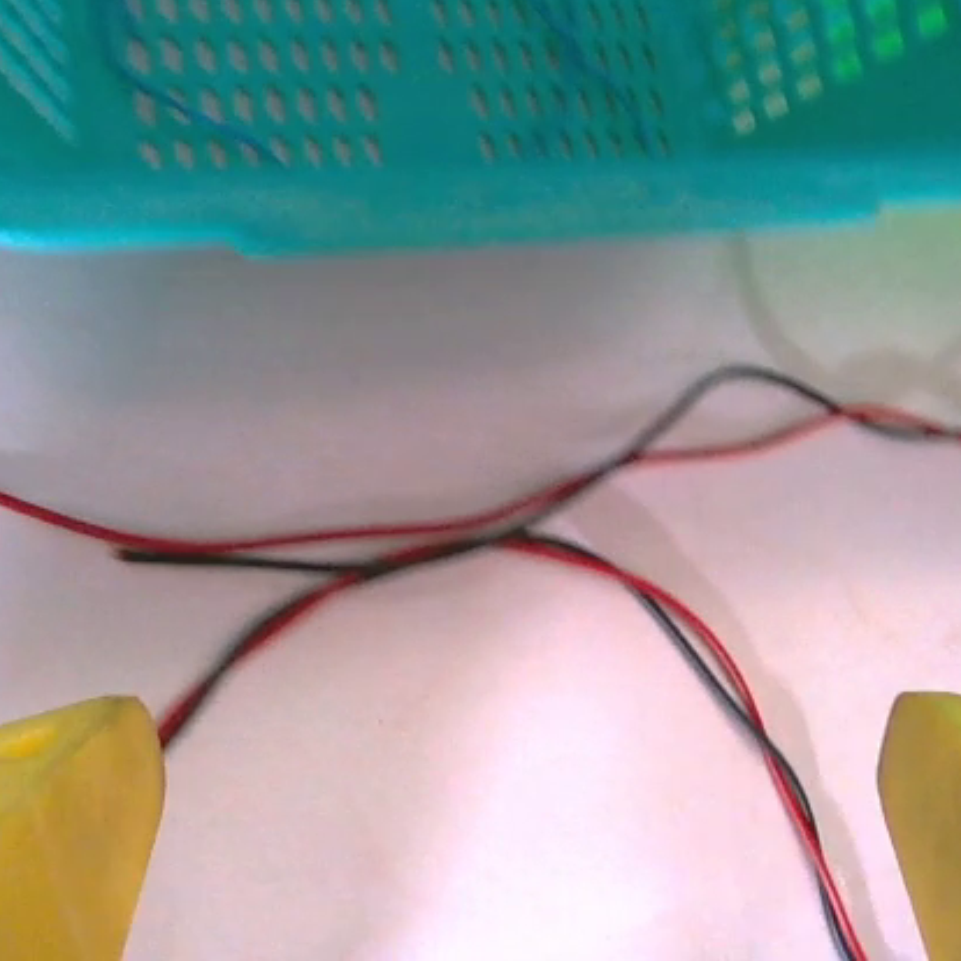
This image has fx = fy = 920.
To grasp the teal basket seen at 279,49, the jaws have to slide left.
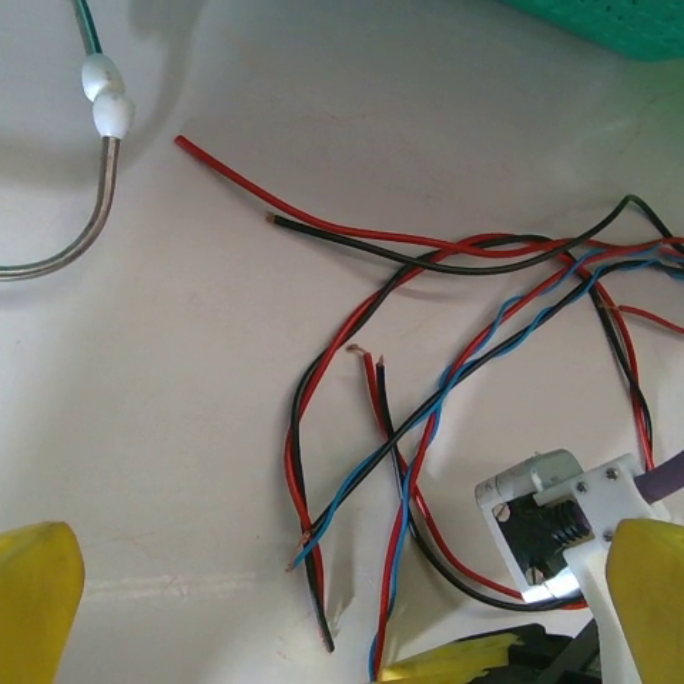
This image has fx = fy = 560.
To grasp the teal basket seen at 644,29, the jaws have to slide right.
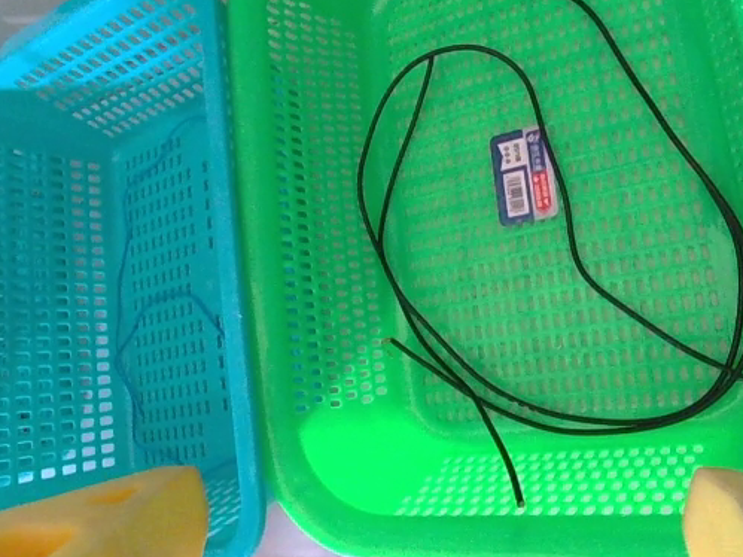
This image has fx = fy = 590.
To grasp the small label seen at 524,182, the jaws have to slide right.
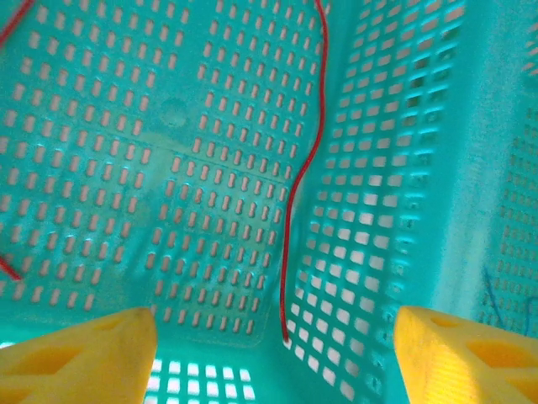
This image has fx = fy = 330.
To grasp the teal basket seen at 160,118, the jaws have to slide left.
